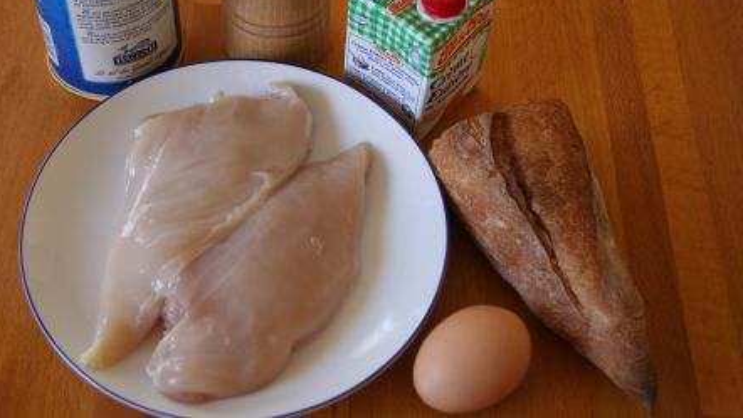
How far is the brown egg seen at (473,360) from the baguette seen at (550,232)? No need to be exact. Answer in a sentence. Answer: The 3D distance between the brown egg seen at (473,360) and the baguette seen at (550,232) comes to 3 in.
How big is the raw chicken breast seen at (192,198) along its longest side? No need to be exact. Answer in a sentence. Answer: Physically, the raw chicken breast seen at (192,198) is about 7 in in length.
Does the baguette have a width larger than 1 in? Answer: yes
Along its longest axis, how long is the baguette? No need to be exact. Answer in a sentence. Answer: At full length, the baguette measures close to 7 in.
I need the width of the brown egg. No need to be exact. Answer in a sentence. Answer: To fit around the brown egg, the fingers should spread 2 in.
